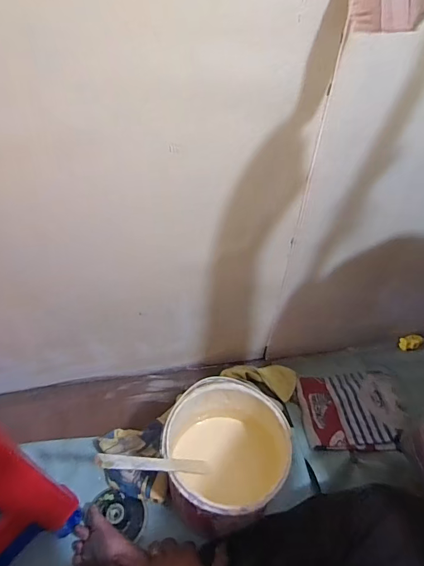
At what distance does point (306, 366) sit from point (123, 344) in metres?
0.42

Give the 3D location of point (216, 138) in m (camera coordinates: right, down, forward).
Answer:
(0.006, -0.184, 0.493)

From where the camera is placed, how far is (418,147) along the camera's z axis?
1.923 feet

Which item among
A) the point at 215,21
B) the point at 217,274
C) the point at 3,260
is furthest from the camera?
the point at 217,274

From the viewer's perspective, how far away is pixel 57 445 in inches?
27.89

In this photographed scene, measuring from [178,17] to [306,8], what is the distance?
0.14 meters

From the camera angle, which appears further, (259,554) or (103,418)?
(103,418)

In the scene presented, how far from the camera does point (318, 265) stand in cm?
70.0

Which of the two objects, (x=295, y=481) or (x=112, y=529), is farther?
(x=295, y=481)

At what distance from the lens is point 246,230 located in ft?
2.01

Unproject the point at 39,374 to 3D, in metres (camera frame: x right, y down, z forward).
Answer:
(-0.332, 0.176, 0.748)

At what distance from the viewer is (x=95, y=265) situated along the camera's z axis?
2.030 ft

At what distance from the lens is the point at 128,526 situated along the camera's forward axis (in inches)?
24.08

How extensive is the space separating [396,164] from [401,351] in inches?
19.46

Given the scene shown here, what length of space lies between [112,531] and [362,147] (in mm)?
666

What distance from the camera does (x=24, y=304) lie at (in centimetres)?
63.9

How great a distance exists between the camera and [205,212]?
0.56 meters

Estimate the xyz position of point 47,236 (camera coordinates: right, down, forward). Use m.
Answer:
(-0.235, -0.066, 0.553)

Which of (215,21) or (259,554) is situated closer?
(215,21)

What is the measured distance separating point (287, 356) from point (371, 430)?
0.24m

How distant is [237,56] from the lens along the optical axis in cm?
43.4

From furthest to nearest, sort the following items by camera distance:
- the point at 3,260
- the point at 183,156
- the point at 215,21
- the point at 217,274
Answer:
the point at 217,274 → the point at 3,260 → the point at 183,156 → the point at 215,21

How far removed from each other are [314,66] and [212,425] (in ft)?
1.80
